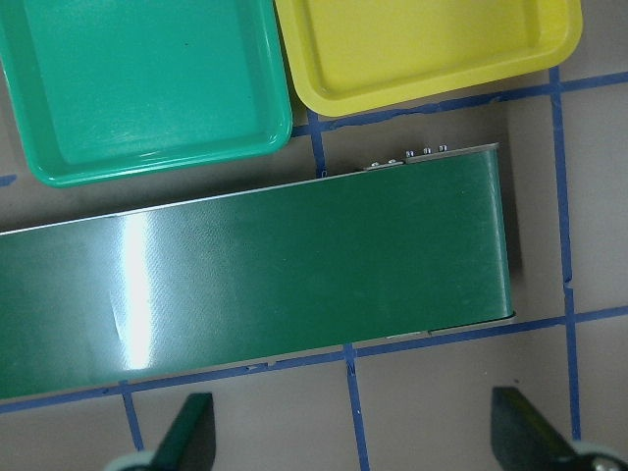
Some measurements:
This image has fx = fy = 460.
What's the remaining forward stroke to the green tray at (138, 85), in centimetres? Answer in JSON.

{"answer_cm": 29.5}

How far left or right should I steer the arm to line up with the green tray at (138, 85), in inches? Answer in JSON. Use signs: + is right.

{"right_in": -7.2}

